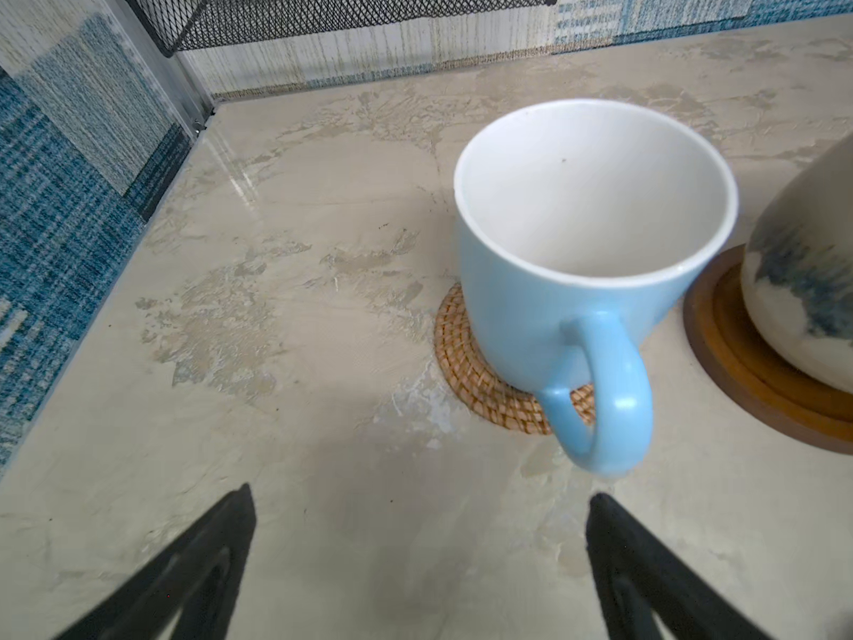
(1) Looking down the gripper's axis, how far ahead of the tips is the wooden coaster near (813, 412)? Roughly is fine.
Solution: approximately 6 cm
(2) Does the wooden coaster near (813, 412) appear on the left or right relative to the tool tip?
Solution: right
